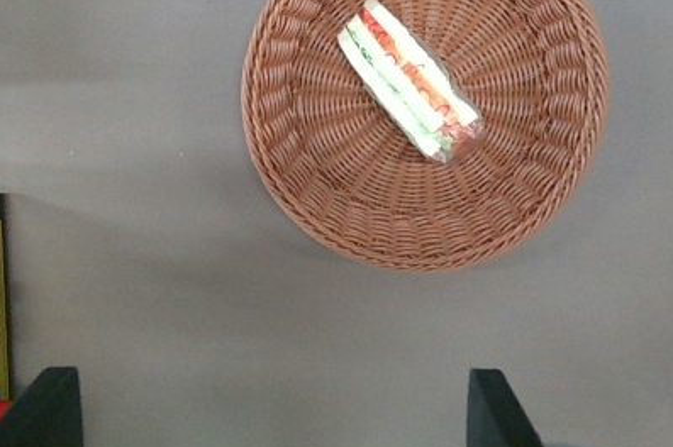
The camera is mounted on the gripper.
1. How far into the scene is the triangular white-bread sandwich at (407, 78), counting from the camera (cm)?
The camera is 48.8 centimeters from the triangular white-bread sandwich at (407, 78).
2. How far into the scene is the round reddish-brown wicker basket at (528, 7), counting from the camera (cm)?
The camera is 54.4 centimeters from the round reddish-brown wicker basket at (528, 7).
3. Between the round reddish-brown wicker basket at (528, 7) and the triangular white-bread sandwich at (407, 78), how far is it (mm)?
137 millimeters
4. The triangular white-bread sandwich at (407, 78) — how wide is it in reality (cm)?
Around 5.0 centimeters across.
